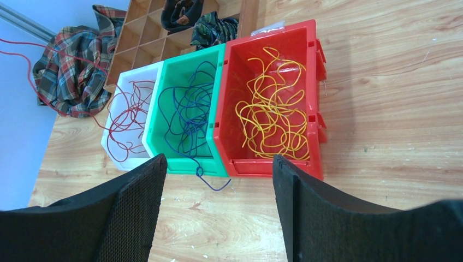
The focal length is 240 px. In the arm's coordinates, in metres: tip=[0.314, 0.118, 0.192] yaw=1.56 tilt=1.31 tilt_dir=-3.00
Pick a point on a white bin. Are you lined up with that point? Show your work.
White bin: pixel (147, 73)
Going straight down, the gripper lands at: (297, 194)
Offset right in the image ≈ -0.222 m
Offset up in the image ≈ 0.215 m
Image right, in the arm's axes = (cos(yaw), sin(yaw)) = (cos(1.56), sin(1.56)) = (0.011, 1.000)
Image up, in the arm's axes = (-sin(yaw), cos(yaw)) = (-1.000, 0.011)
Move = offset right * image right + offset up * image up = -0.222 * (0.011, 1.000) + 0.215 * (-1.000, 0.011) = (-0.217, -0.220) m
Target = tip + move = (0.314, 0.118) + (-0.217, -0.220) = (0.097, -0.102) m
Distance to move = sqrt((-0.217)^2 + (-0.220)^2) = 0.309 m
Lined up (within 0.02 m)? 0.309 >= 0.02, so no
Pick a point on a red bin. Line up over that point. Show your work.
Red bin: pixel (293, 40)
Going straight down, the gripper lands at: (297, 194)
Offset right in the image ≈ 0.033 m
Offset up in the image ≈ 0.174 m
Image right, in the arm's axes = (cos(yaw), sin(yaw)) = (cos(1.56), sin(1.56)) = (0.011, 1.000)
Image up, in the arm's axes = (-sin(yaw), cos(yaw)) = (-1.000, 0.011)
Move = offset right * image right + offset up * image up = 0.033 * (0.011, 1.000) + 0.174 * (-1.000, 0.011) = (-0.174, 0.035) m
Target = tip + move = (0.314, 0.118) + (-0.174, 0.035) = (0.140, 0.153) m
Distance to move = sqrt((-0.174)^2 + 0.035^2) = 0.177 m
Already lined up (within 0.02 m)? 0.177 >= 0.02, so no
